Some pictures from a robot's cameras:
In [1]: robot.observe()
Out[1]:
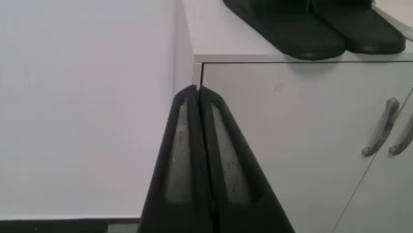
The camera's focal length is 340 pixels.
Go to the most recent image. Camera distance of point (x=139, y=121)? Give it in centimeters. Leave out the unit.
72.9

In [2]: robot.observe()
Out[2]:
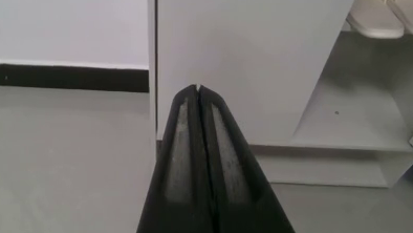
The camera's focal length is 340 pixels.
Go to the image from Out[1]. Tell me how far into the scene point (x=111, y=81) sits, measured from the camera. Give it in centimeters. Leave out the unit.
65.9

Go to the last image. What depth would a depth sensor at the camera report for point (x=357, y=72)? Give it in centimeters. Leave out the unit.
75.2

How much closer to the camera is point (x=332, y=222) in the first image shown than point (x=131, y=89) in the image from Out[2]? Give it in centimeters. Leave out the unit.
24.8

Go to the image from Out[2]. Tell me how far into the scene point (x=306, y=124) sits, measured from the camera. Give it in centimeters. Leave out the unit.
65.5

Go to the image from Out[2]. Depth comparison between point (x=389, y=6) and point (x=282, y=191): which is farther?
point (x=282, y=191)

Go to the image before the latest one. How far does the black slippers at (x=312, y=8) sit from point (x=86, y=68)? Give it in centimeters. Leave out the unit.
42.1

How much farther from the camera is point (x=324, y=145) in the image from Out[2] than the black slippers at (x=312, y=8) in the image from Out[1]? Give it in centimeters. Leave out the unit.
22.0

